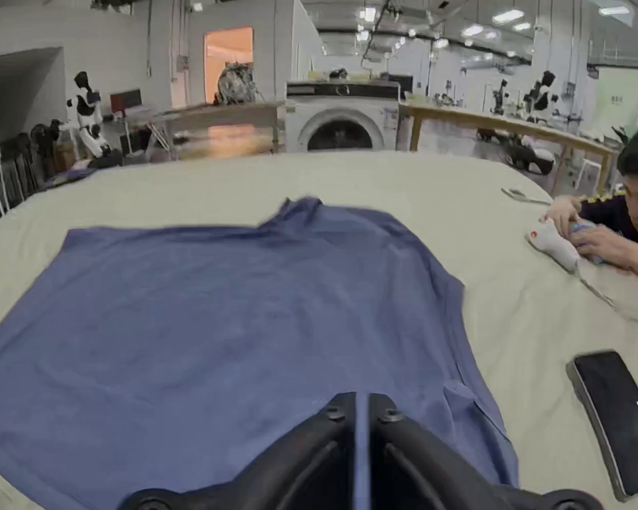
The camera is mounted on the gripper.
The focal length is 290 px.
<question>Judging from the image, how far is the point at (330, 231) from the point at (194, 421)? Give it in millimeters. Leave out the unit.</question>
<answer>311</answer>
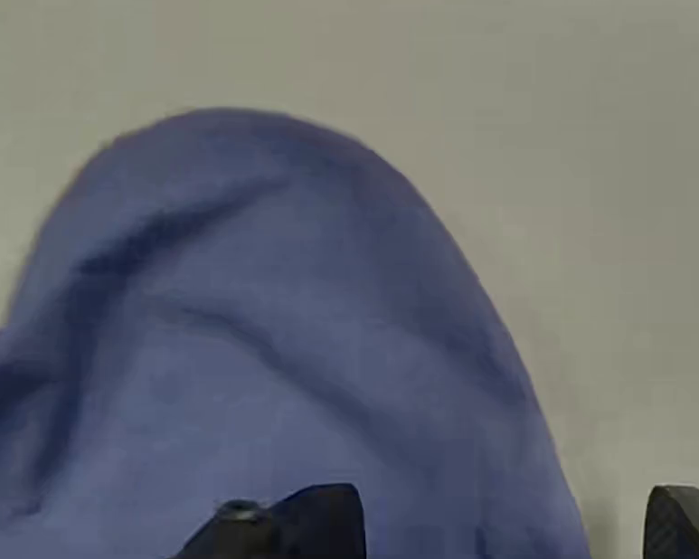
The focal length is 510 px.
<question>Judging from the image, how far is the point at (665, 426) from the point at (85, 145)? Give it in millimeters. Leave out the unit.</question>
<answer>261</answer>
